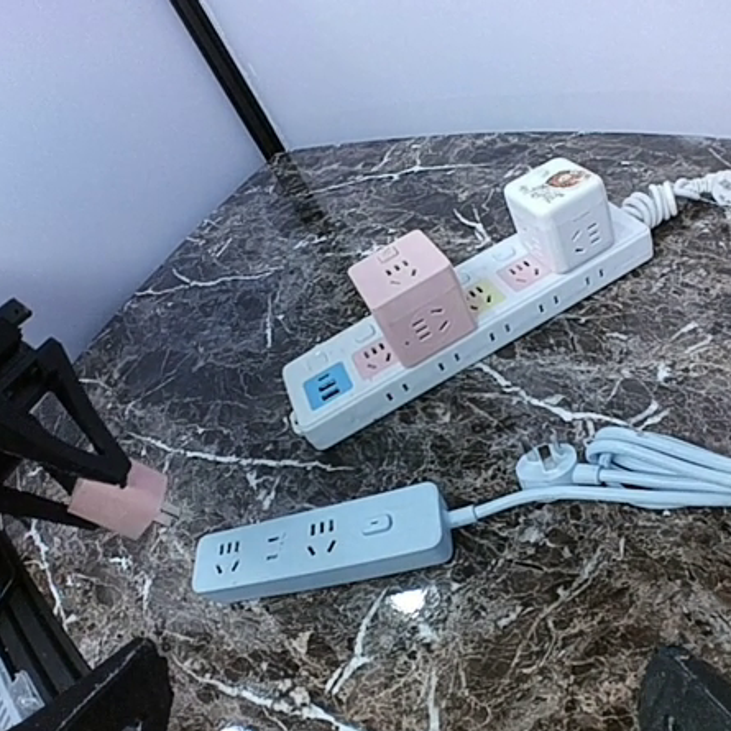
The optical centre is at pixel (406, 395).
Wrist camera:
so where's the white power strip relative to the camera? x, y, z please, in cm, axes x right, y down, z forward. -> (4.6, -4.0, 38.7)
